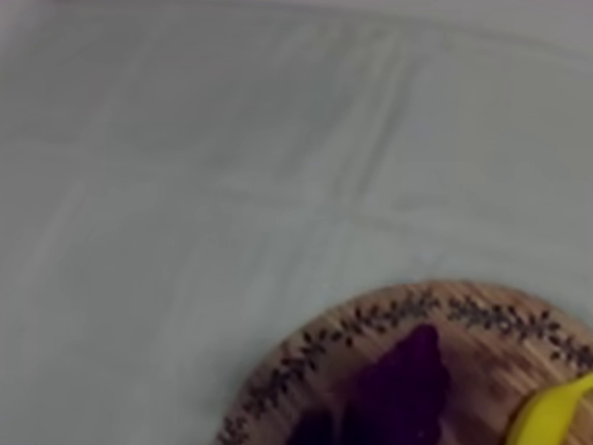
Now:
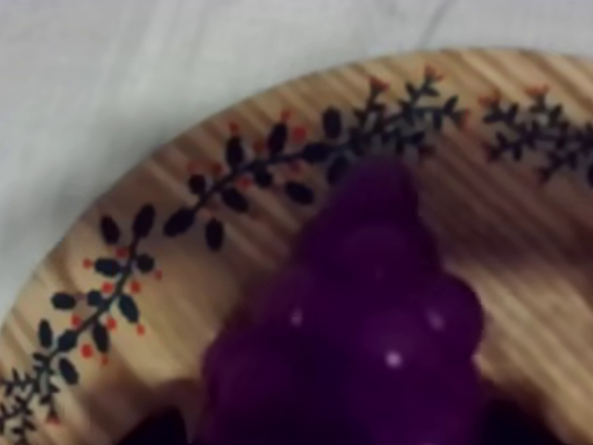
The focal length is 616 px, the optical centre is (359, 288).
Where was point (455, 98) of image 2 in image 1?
[437, 298]
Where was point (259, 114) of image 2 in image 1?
[367, 300]
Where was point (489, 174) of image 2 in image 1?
[448, 325]
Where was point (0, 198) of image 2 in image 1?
[252, 321]
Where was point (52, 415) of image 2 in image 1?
[276, 406]
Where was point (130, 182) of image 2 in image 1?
[317, 320]
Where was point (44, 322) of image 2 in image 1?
[277, 370]
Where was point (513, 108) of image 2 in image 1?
[458, 302]
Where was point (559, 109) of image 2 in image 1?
[474, 302]
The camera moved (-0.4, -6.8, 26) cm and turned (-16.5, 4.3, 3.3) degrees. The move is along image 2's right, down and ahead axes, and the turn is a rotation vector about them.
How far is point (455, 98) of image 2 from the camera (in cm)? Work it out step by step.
Same point in image 1: (437, 298)
Lens distortion: too large to triangulate
Estimated depth: about 14.1 cm
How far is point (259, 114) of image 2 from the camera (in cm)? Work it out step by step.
Same point in image 1: (367, 300)
Lens distortion: too large to triangulate
Estimated depth: about 14.3 cm
